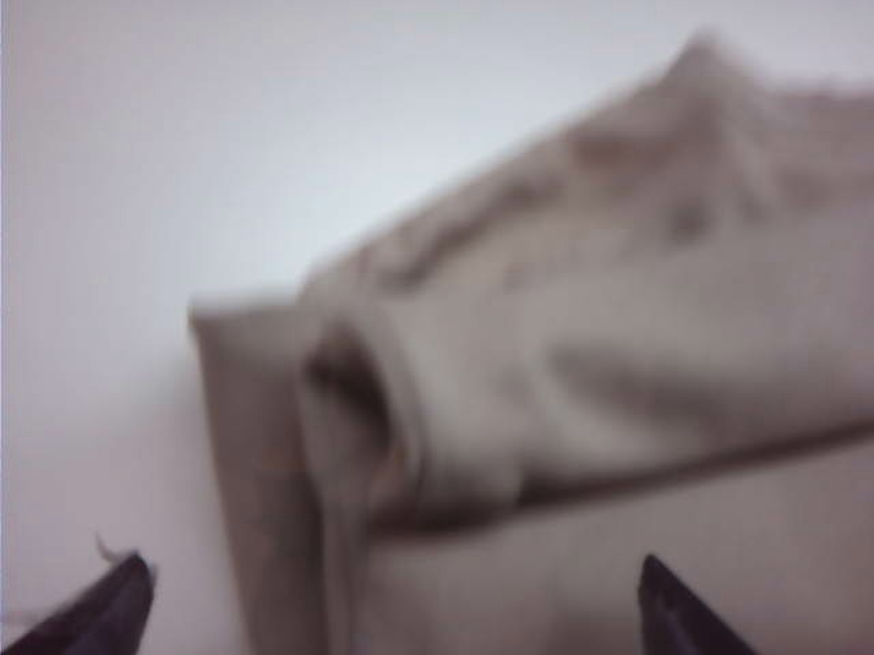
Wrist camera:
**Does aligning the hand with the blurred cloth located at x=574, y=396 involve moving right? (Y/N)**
Y.

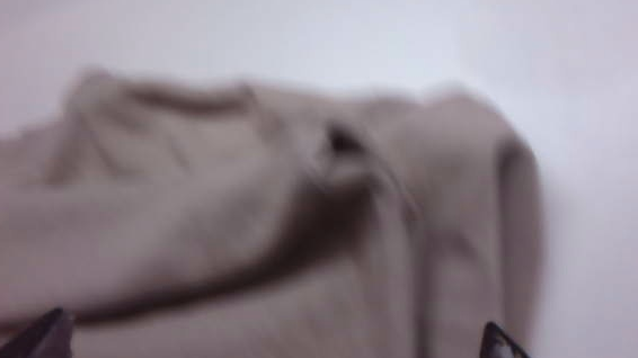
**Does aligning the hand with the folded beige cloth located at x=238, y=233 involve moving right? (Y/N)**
N.

